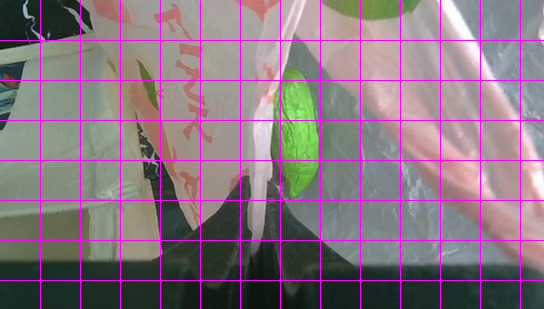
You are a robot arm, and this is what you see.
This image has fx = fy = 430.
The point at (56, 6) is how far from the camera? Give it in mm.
306 mm
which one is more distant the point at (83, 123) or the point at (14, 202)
the point at (83, 123)
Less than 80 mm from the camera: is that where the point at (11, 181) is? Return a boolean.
false
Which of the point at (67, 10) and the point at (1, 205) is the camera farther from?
the point at (67, 10)
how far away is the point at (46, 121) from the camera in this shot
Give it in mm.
198 mm
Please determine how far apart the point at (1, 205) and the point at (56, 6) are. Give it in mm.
218 mm
